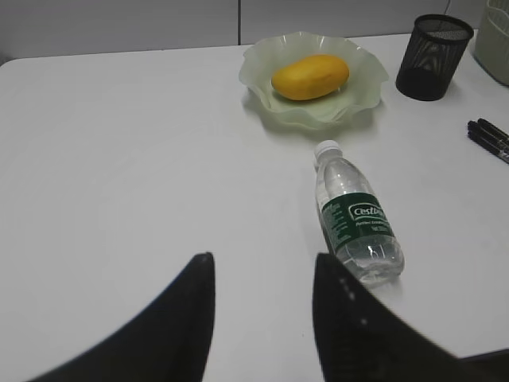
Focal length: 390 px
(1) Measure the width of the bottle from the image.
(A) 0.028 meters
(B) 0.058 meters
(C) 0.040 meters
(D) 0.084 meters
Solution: (B)
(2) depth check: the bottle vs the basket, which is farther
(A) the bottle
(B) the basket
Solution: (B)
